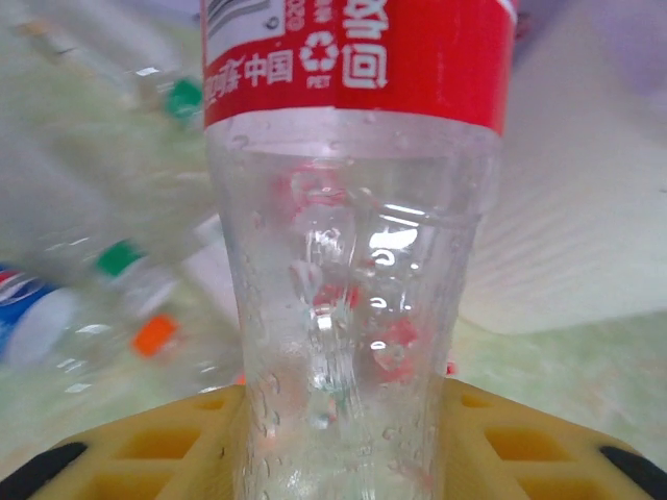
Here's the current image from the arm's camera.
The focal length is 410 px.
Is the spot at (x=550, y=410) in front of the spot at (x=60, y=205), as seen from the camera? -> No.
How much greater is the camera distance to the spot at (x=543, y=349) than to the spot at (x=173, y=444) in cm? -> 38 cm.
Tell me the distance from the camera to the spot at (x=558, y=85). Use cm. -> 25 cm.
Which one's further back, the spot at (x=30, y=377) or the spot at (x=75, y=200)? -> The spot at (x=75, y=200).
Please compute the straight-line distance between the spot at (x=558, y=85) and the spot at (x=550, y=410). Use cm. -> 33 cm.
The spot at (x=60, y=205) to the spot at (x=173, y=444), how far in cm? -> 32 cm.
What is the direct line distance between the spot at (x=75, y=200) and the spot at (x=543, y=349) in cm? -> 48 cm.
